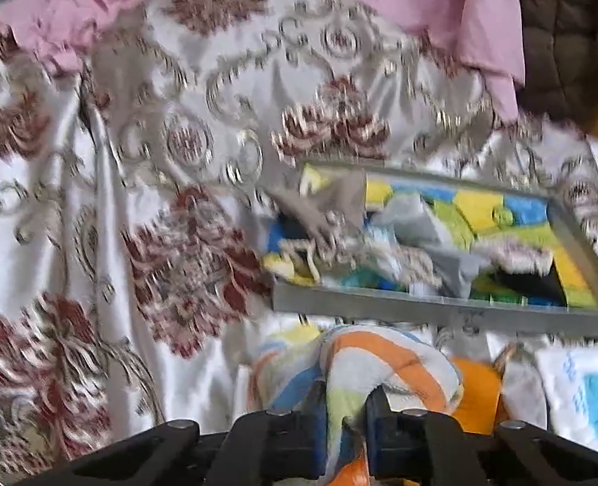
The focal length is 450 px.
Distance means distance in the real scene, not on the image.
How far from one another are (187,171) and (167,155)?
0.101 feet

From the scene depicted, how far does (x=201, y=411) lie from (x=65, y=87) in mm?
419

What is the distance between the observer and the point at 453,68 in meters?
0.688

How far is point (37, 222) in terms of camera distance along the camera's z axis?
0.293 metres

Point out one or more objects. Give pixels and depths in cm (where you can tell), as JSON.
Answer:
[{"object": "orange band", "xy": [478, 389]}, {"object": "grey drawstring pouch", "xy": [324, 214], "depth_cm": 36.7}, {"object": "striped cloth", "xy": [372, 359], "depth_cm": 14.8}, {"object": "metal tray", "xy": [445, 307], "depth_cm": 36.3}]

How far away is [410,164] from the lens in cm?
63.1

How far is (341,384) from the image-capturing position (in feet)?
0.450

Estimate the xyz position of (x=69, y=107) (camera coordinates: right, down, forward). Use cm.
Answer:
(-24.5, -14.7, 42.3)

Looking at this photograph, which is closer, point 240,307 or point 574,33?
point 240,307

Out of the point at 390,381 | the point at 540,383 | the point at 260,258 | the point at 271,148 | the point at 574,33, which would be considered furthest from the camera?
the point at 574,33

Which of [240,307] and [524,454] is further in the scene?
[240,307]

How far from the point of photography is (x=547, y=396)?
23.5 cm

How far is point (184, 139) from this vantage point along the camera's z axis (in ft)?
1.669

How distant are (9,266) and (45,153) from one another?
13.7 centimetres

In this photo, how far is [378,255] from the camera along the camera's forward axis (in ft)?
1.241

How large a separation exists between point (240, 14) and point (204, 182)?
0.302 meters

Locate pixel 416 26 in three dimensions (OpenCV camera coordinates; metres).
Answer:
(0.251, -0.497, 0.918)

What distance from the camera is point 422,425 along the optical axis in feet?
0.313
